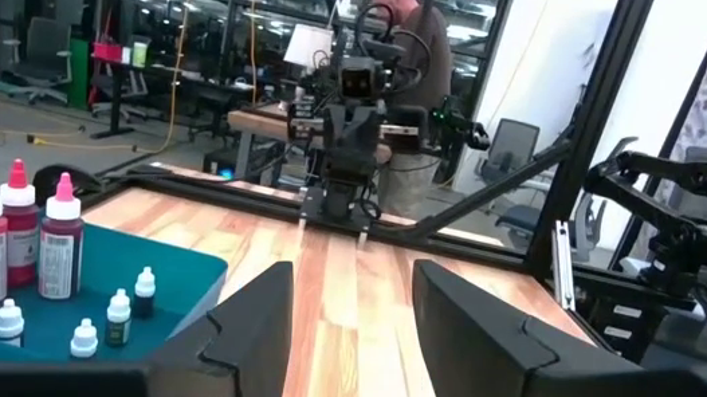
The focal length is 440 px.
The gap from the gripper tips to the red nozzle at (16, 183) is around 16.3 inches.
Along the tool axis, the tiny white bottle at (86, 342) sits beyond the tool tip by 6.5 inches.
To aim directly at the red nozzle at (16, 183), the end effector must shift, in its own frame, down.
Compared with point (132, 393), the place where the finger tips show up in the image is higher.
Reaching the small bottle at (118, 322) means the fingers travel 6.9 inches left, 6.2 inches down and 8.2 inches forward.
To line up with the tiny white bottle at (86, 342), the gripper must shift left.
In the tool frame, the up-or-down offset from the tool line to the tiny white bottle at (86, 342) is 5.7 inches down.
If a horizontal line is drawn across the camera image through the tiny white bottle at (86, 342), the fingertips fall above it.
